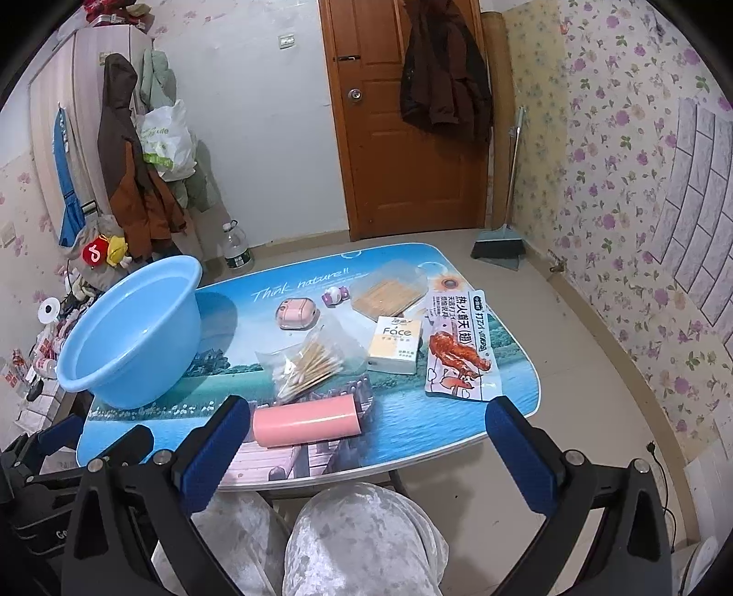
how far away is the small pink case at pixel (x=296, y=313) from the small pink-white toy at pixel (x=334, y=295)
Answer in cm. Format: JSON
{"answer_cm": 5.8}
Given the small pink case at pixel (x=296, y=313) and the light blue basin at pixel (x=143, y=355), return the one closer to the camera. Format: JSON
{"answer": "light blue basin"}
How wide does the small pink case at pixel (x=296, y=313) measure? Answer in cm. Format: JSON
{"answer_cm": 5.2}
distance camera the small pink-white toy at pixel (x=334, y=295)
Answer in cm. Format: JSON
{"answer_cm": 35.6}
